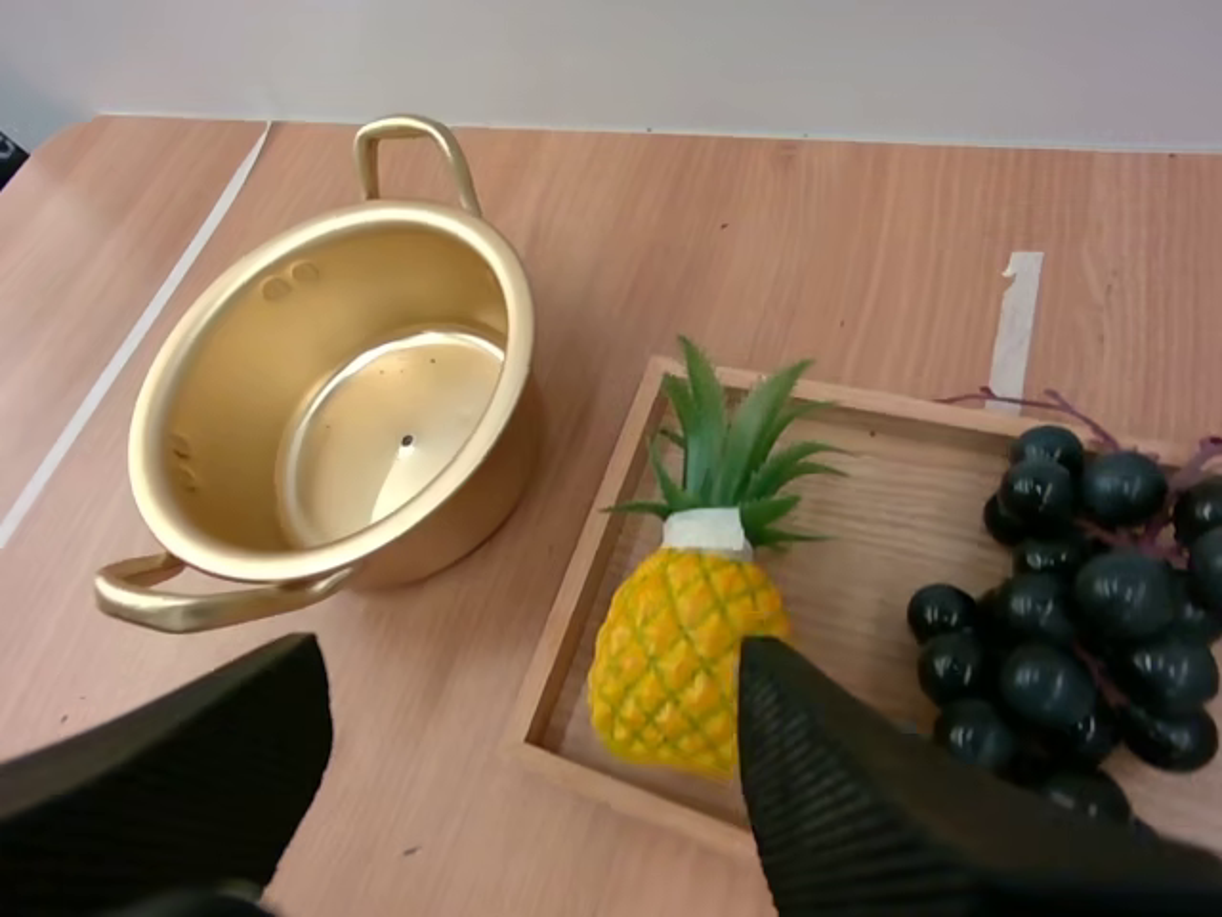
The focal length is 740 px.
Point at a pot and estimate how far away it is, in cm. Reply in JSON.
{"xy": [220, 409], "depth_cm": 31.3}
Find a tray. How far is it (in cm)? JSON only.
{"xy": [879, 554], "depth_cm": 25.3}
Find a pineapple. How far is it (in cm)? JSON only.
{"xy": [678, 652], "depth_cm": 19.9}
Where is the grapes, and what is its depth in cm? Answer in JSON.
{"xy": [1070, 612], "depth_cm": 19.1}
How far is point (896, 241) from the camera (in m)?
0.318
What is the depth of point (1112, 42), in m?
0.273
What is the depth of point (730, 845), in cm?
21.2
